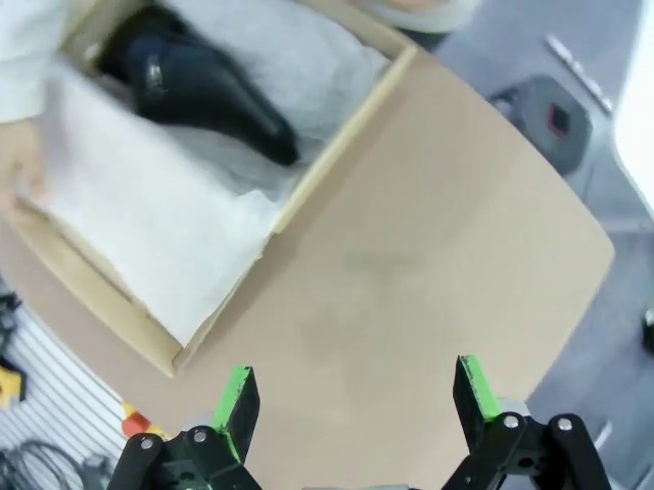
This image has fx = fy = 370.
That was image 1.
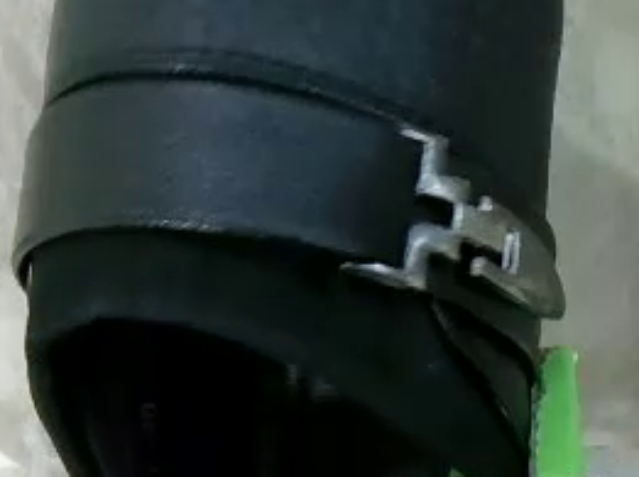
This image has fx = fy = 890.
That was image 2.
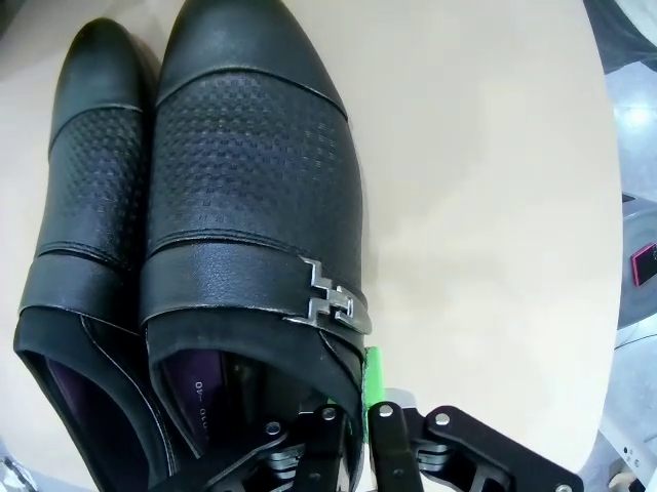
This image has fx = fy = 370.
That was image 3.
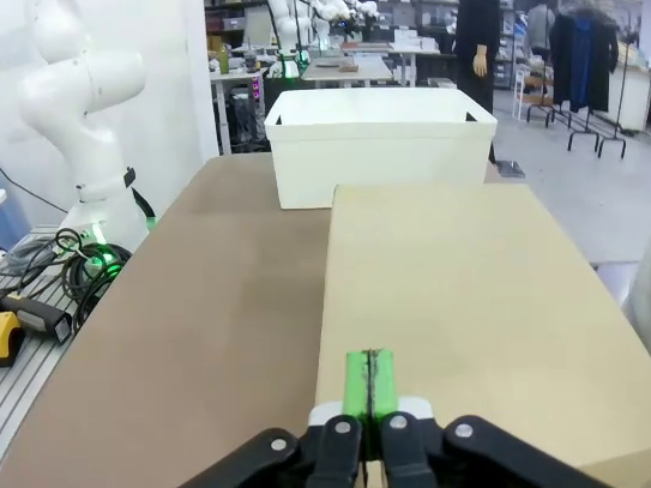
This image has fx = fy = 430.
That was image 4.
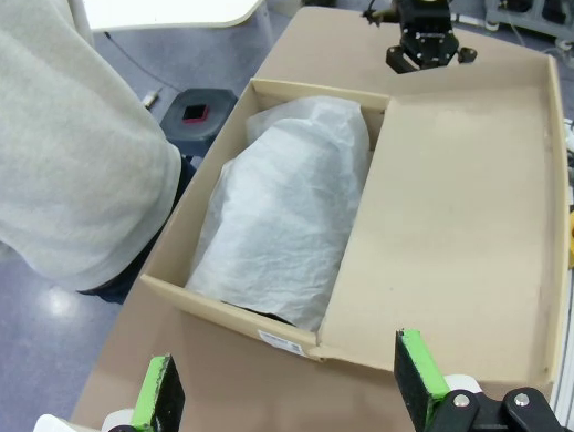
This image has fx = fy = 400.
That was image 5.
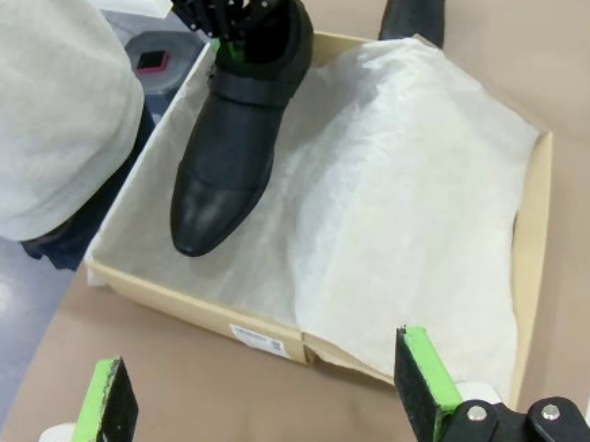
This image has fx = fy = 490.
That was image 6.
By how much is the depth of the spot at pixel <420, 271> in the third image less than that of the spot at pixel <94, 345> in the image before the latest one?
1.337 metres
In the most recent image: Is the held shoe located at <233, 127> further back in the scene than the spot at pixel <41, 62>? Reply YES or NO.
NO
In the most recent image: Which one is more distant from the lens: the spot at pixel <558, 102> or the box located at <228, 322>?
the spot at pixel <558, 102>
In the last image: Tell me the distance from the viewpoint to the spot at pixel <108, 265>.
0.454 metres
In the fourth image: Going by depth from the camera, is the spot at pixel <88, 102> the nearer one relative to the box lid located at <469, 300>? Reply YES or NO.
NO
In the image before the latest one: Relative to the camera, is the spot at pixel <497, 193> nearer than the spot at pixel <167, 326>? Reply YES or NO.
YES
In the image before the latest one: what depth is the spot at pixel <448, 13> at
0.456 metres
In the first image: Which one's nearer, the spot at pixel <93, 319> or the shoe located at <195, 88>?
the shoe located at <195, 88>
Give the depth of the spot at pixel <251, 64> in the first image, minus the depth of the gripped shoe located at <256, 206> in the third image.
0.201 metres
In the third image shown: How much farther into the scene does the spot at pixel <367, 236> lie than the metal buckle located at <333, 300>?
0.076 metres
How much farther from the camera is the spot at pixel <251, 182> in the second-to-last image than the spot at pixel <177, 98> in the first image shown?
0.151 metres
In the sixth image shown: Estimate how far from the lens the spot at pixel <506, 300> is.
0.483 metres
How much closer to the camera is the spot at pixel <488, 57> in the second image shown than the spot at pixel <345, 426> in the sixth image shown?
0.332 metres
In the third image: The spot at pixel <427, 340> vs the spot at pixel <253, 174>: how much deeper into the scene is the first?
0.073 metres
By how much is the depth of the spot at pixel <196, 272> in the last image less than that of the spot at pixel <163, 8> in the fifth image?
0.404 metres
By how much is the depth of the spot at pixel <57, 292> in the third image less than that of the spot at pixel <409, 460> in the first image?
0.322 metres
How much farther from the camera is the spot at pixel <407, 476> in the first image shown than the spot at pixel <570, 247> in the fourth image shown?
0.101 metres
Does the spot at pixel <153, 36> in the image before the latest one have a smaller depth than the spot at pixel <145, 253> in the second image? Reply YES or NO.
NO
